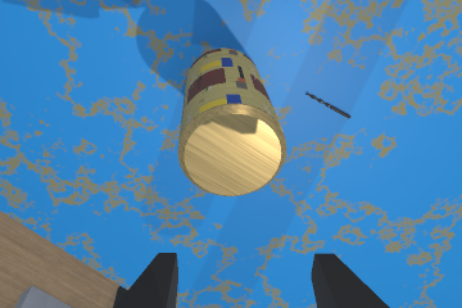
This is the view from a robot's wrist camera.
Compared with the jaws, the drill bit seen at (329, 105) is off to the right.
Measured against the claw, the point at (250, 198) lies right.
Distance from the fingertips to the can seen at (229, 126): 7.8 cm.
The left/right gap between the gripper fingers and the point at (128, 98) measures 9.4 cm to the left.
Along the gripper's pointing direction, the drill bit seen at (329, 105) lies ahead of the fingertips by 19.7 cm.
